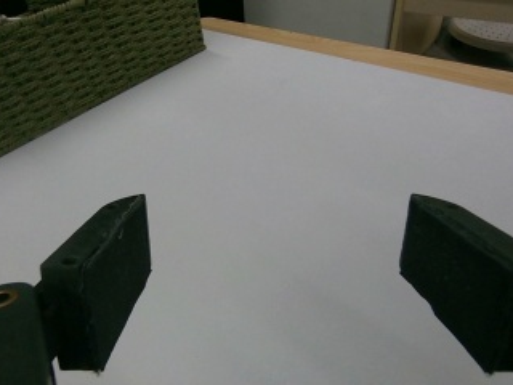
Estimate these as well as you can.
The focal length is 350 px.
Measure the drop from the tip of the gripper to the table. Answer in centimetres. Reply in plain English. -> The tips are 12.7 cm up.
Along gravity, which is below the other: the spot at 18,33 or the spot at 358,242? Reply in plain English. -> It's the spot at 358,242.
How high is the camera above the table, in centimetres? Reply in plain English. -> The camera is at 21.0 cm.
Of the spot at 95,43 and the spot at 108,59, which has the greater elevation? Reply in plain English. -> It's the spot at 95,43.
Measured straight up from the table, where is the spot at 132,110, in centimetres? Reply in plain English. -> Its height is 0.0 cm.
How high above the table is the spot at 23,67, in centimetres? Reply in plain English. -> It's 7.8 cm up.
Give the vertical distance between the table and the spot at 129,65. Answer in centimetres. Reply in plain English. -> Its height is 3.1 cm.
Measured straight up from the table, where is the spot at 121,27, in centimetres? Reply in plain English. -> Its height is 7.6 cm.
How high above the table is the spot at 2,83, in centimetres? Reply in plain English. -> It's 7.1 cm up.
